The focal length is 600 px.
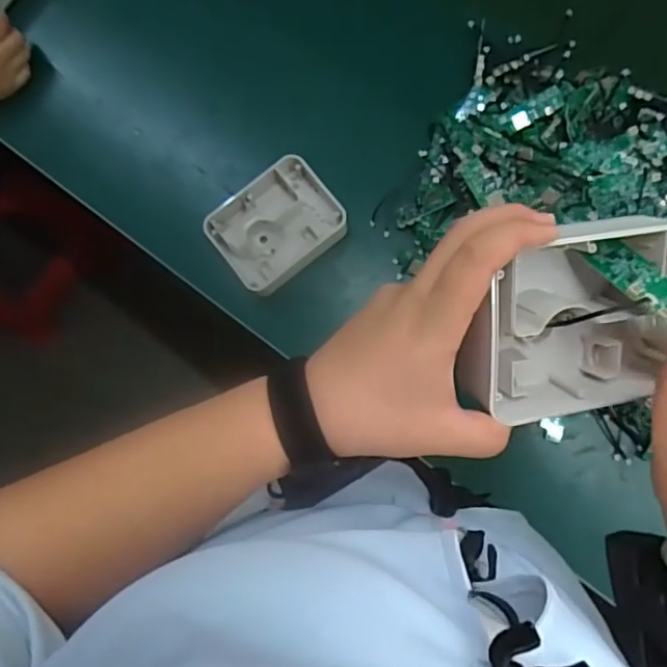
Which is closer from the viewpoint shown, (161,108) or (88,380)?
(161,108)

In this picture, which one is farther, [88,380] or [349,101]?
[88,380]

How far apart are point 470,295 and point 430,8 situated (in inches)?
21.69

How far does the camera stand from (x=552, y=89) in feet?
1.946

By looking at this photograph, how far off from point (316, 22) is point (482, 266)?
1.712 feet

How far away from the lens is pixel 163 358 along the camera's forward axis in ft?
4.463

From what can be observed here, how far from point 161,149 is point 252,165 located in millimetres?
106

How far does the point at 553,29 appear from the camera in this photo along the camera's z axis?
0.689 m

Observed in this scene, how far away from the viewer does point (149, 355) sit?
1.354m

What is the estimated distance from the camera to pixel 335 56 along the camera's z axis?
0.688 m

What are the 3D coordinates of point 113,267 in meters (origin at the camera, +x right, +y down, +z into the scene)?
(-0.456, -0.137, 1.241)

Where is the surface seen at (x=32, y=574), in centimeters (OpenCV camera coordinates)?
(-14.6, 11.7, 29.1)

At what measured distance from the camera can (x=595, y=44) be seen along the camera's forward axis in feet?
2.229

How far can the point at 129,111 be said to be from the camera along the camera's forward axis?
677 millimetres

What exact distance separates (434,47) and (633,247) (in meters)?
0.482

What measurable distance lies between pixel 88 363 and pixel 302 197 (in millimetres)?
849

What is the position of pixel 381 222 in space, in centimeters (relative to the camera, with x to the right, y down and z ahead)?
(5.1, -11.8, 63.5)

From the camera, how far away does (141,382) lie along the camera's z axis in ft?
4.435

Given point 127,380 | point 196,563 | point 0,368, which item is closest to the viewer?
point 196,563

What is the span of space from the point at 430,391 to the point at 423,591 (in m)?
0.097

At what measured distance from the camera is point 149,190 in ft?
2.236

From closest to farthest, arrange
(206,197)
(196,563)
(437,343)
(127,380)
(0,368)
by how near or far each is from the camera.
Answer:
(196,563), (437,343), (206,197), (0,368), (127,380)

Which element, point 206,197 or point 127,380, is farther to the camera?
point 127,380
